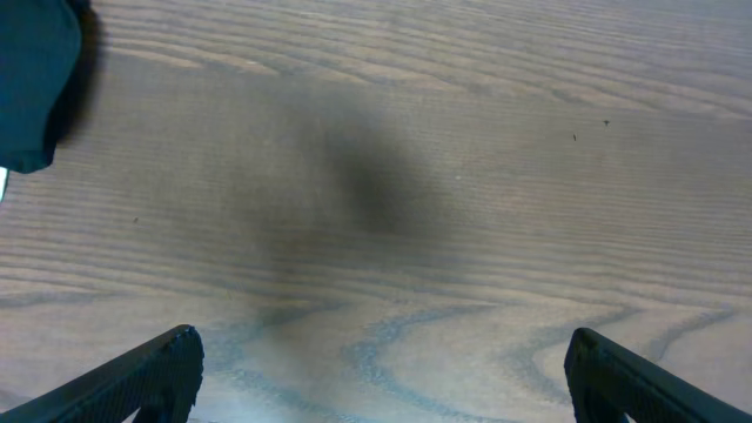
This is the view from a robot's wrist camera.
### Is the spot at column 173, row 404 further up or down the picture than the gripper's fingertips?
Down

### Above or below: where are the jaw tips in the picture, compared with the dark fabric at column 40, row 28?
Below

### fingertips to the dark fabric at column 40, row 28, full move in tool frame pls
Left by 23.9 cm, then up by 7.1 cm, then forward by 22.6 cm

